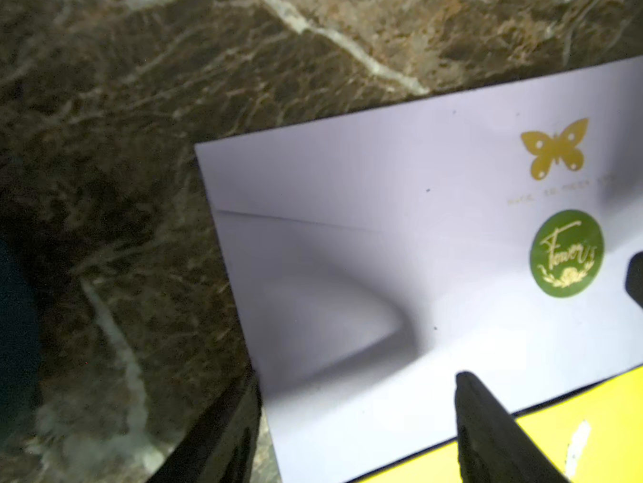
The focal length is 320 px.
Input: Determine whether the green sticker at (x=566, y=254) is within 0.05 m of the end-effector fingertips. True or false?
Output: false
